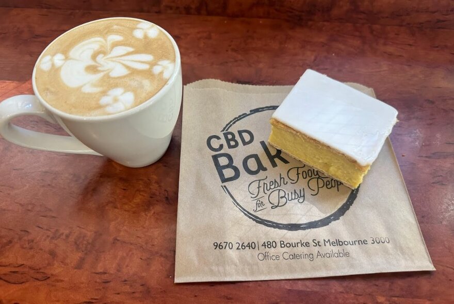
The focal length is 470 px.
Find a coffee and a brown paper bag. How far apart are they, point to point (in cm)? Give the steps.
Coffee: at (104, 66), depth ≈ 30.2 cm
Brown paper bag: at (280, 199), depth ≈ 32.8 cm
Difference across the image ≈ 14.6 cm
Depth difference = 32.8 - 30.2 = 2.6 cm
Total distance = sqrt(difference across the image^2 + depth difference^2) = sqrt(14.6^2 + 2.6^2) = 14.8 cm
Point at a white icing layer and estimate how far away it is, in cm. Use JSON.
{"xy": [337, 116], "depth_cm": 33.4}
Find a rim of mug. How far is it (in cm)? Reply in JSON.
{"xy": [123, 113], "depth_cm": 27.7}
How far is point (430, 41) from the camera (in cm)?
42.6
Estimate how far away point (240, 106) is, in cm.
37.3
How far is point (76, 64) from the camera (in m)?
0.30
